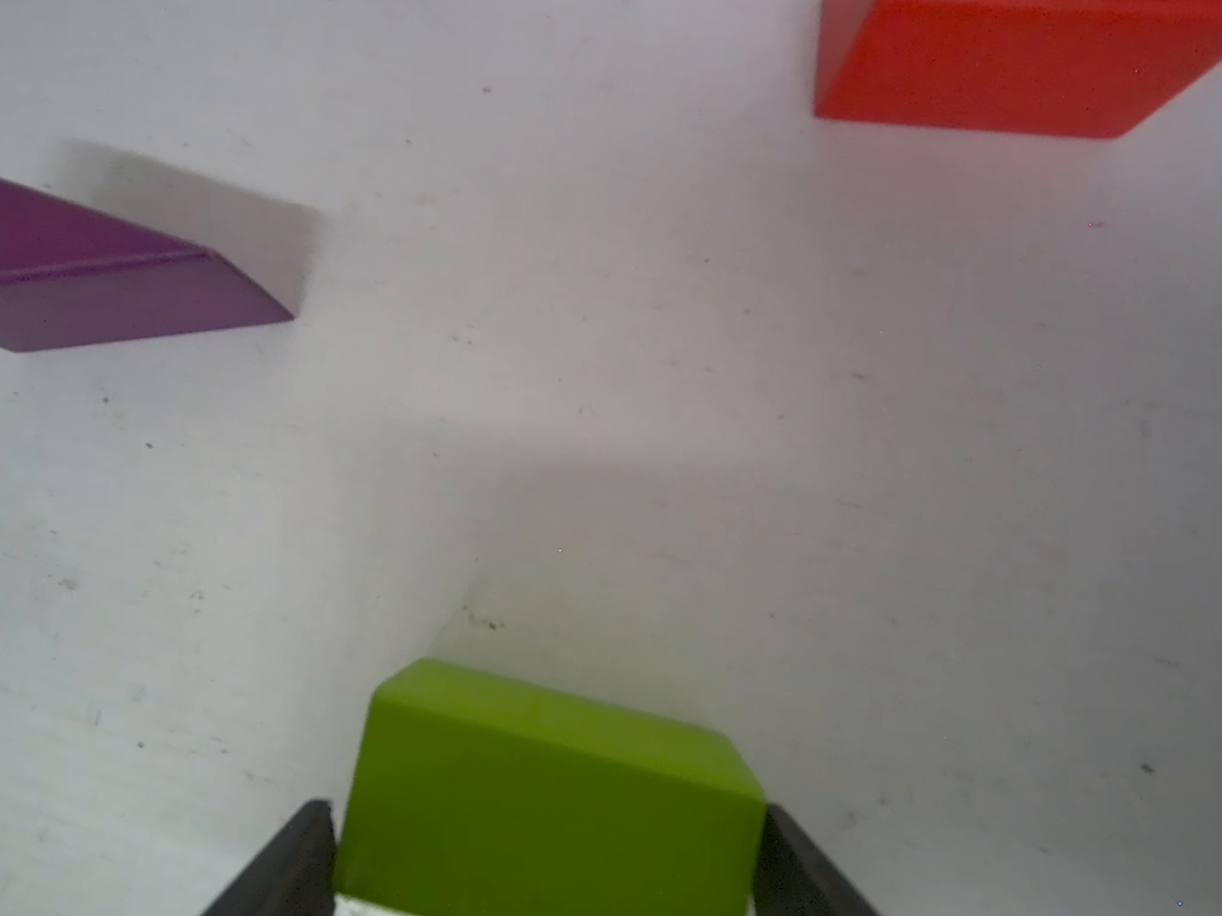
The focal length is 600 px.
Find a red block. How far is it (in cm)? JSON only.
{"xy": [981, 46], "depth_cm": 10.1}
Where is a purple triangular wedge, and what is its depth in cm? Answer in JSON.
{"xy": [9, 266], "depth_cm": 10.6}
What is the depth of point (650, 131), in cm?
12.5
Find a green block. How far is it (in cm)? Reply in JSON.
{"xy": [552, 821], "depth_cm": 8.6}
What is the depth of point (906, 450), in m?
0.117
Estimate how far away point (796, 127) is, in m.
0.122
